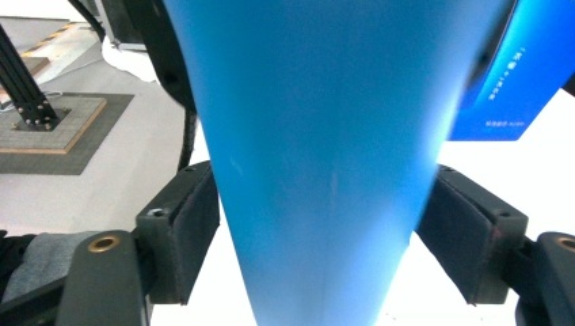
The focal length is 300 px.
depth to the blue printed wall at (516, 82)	0.295 m.
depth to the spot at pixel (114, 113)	1.472 m.
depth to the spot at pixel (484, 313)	0.209 m.
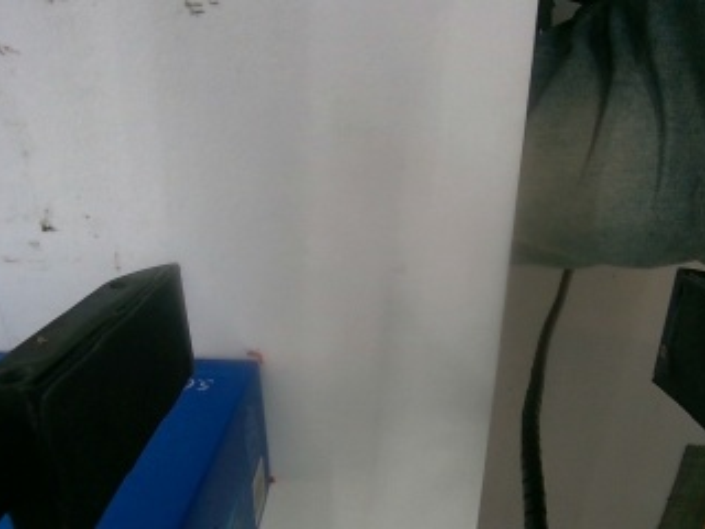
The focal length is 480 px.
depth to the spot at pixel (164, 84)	0.241 m.
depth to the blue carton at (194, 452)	0.223 m.
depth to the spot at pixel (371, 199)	0.254 m.
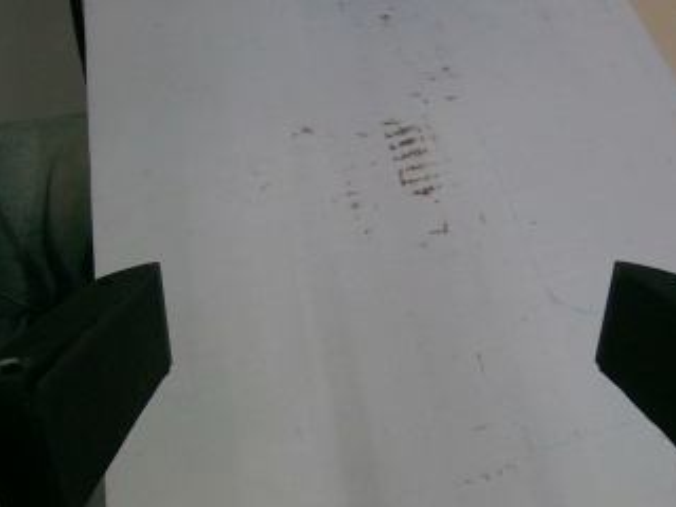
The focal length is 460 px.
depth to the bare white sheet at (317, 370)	0.293 m.
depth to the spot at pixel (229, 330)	0.299 m.
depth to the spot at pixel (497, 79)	0.394 m.
